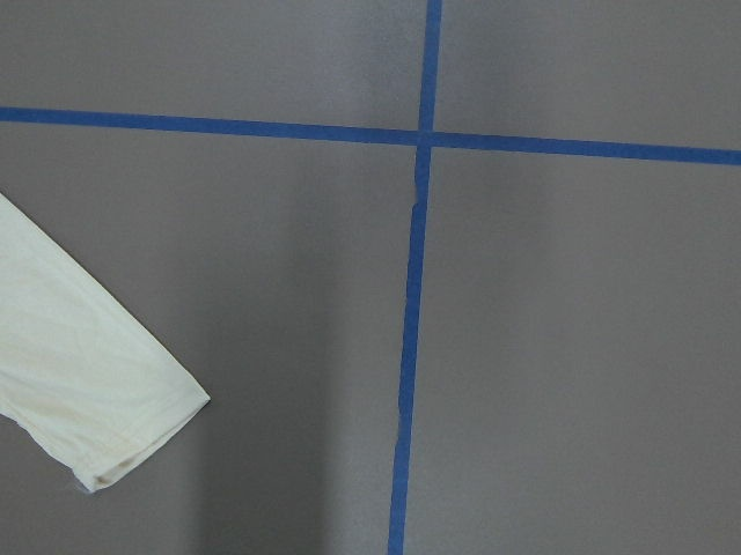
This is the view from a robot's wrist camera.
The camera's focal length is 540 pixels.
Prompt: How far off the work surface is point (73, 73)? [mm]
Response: 0

